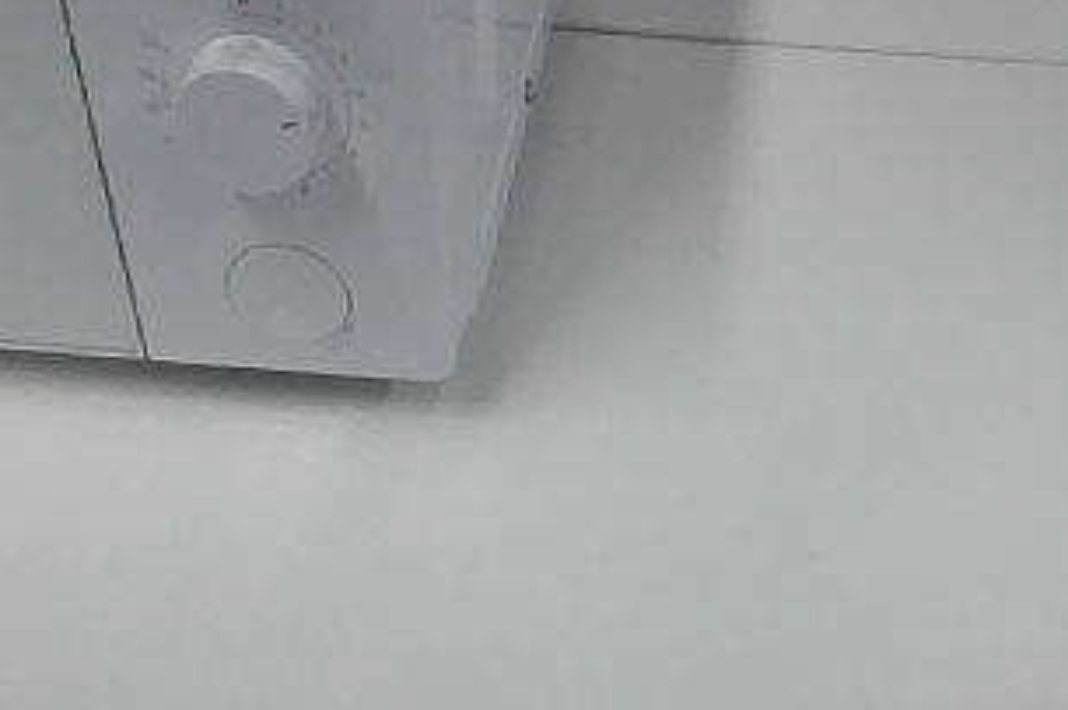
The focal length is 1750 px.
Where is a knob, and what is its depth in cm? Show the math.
Location: (253, 113)
Endpoints: (202, 170), (308, 64)
Apparent size = sqrt((308 - 202)^2 + (170 - 64)^2) = 150 px
Physical size ≈ 3.9 cm
Distance from the camera = focal length * physical size / apparent size = 1750 * 3.9 / 150 = 45.5 cm
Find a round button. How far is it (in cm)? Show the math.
Location: (285, 288)
Endpoints: (229, 295), (348, 295)
Apparent size = 348 - 229 = 119 px
Physical size ≈ 3.4 cm
Distance from the camera = focal length * physical size / apparent size = 1750 * 3.4 / 119 = 50.0 cm
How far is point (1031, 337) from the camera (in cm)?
57.3
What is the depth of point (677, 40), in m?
0.696
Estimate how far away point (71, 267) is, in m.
0.502
